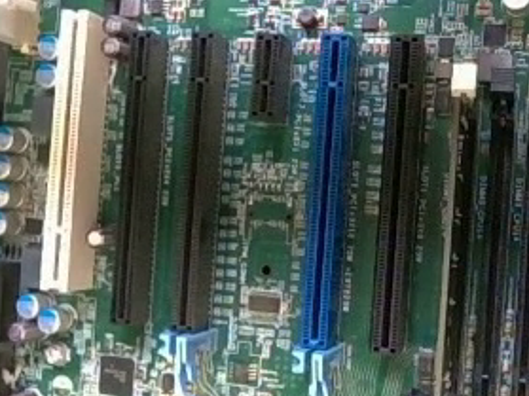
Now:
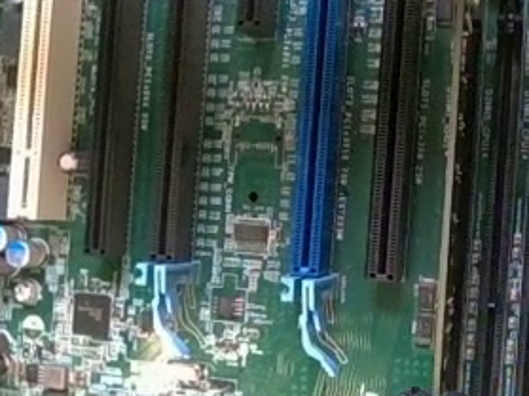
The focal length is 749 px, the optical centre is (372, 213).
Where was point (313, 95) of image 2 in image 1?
[322, 178]
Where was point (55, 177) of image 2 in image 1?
[84, 251]
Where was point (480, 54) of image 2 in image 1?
[475, 144]
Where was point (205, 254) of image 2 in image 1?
[222, 323]
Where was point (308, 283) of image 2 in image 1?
[317, 356]
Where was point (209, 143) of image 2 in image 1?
[225, 219]
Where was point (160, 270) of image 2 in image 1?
[181, 340]
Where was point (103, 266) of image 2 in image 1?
[127, 332]
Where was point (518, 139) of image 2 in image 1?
[510, 222]
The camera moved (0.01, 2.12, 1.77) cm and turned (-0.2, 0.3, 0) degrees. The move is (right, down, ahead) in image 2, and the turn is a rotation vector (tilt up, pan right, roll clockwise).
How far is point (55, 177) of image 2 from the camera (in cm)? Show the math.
In image 1: (84, 251)
Lens distortion: small
With the camera's turn undone = (84, 251) rotated by (0.2, -0.3, 0) degrees = (80, 248)
Disparity in y = 248 − 177 = 71 px
Pixels from centre = 248 − 213 = 35 px
Depth = (focal length × move down − pixels from centre × move ahead) ÷ disparity = (749 × 2.12 − 35 × 1.77) ÷ 71 = (1587.88 − 61.95) ÷ 71 = 1525.93 ÷ 71 = 21.5 cm
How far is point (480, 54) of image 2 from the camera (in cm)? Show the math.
In image 1: (475, 144)
Lens distortion: small
With the camera's turn undone = (475, 144) rotated by (0.2, -0.3, 0) degrees = (471, 141)
Disparity in y = 141 − 54 = 87 px
Pixels from centre = 141 − 213 = -72 px
Depth = (focal length × move down − pixels from centre × move ahead) ÷ disparity = (749 × 2.12 − (-72) × 1.77) ÷ 87 = (1587.88 − (-127.44)) ÷ 87 = 1715.32 ÷ 87 = 19.7 cm
